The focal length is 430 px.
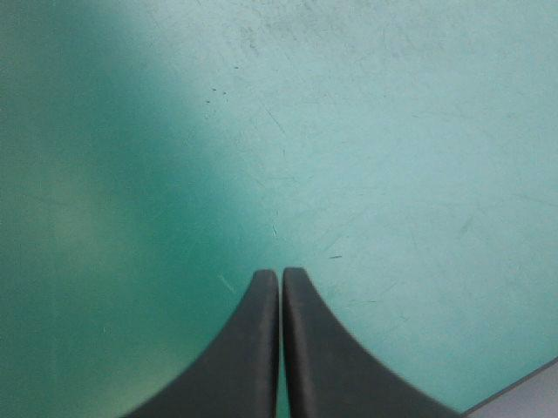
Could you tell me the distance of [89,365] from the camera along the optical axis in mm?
330

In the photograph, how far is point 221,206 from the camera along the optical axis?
0.360 metres

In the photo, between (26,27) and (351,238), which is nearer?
(351,238)

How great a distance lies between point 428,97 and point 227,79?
0.592ft

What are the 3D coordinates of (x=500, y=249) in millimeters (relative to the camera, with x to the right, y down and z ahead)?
(164, 45, 318)

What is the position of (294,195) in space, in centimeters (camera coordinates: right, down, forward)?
(1.6, 0.7, 35.5)

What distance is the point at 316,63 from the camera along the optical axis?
1.302 feet

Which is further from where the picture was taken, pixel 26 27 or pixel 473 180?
pixel 26 27

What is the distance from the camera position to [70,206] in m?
0.380

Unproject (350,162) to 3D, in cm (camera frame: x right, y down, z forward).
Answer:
(6.2, -2.1, 35.8)

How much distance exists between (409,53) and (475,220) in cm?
16.0

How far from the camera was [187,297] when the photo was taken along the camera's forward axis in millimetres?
337

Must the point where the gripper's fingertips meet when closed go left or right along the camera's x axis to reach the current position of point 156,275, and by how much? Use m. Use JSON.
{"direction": "left", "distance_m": 0.097}

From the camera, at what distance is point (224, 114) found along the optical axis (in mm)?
391

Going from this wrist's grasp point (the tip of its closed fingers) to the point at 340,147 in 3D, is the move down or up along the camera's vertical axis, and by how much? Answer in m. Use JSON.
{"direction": "up", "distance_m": 0.065}

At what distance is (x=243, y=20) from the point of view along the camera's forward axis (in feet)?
1.396

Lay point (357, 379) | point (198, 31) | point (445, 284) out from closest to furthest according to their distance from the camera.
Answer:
point (357, 379)
point (445, 284)
point (198, 31)

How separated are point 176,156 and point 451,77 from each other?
247mm

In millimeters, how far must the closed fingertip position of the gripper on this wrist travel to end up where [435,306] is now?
227

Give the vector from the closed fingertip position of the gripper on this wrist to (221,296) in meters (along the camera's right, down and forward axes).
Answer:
(-0.044, 0.053, 0.214)

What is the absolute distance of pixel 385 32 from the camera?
1.303ft

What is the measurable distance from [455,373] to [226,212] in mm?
204

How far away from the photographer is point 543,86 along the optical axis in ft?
1.171

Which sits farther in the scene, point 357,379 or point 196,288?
point 196,288

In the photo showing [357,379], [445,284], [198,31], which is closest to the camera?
[357,379]

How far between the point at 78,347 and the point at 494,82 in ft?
1.305

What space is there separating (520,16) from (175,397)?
0.433 meters
